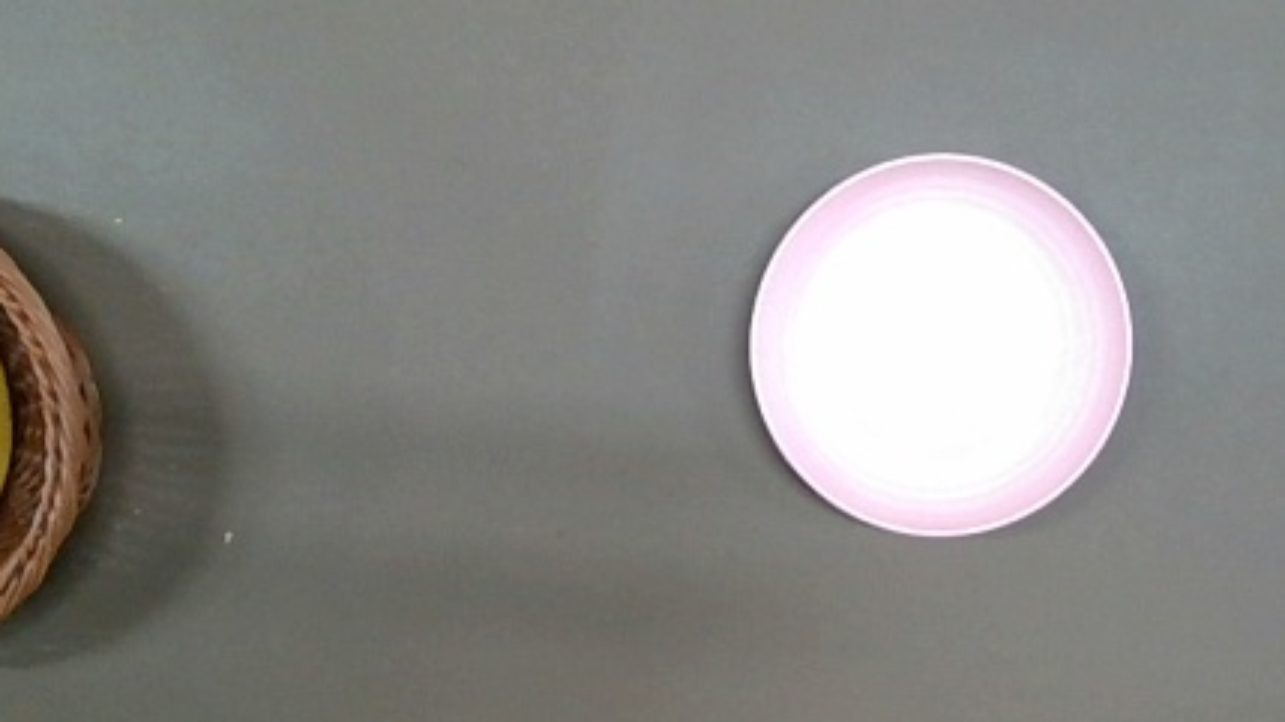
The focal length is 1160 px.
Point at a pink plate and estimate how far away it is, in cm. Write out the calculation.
Location: (939, 325)
Edges: (806, 480), (1075, 211)
Apparent size = sqrt((1075 - 806)^2 + (480 - 211)^2) = 380 px
Real size ≈ 19.7 cm
Depth = focal length * real size / apparent size = 1160 * 19.7 / 380 = 60.1 cm
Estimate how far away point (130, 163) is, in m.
0.615
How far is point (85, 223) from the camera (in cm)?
61.7
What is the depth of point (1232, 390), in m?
0.623
